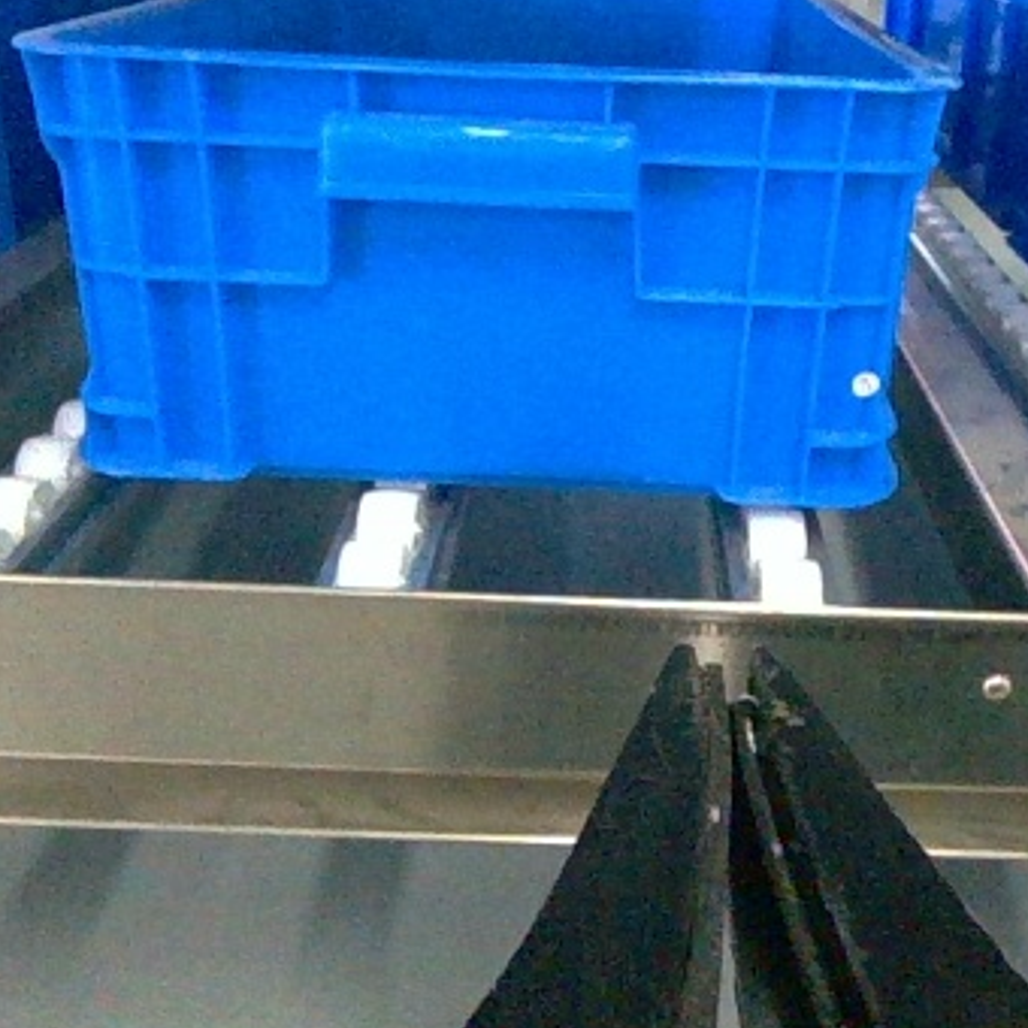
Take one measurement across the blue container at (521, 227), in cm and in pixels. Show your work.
True size ≈ 29.2 cm
Edges: (66, 207), (906, 244)
Size in pixels = √((906 - 66)² + (244 - 207)²) = 841 px
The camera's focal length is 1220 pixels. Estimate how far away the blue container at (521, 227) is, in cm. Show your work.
Depth = focal length × true size / size in pixels = 1220 × 29.2 / 841 = 42.4 cm
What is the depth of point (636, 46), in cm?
81.2
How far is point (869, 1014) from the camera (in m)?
0.064
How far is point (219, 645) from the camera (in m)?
0.375
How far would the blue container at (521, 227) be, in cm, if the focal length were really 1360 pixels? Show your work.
Depth = focal length × true size / size in pixels = 1360 × 29.2 / 841 = 47.2 cm
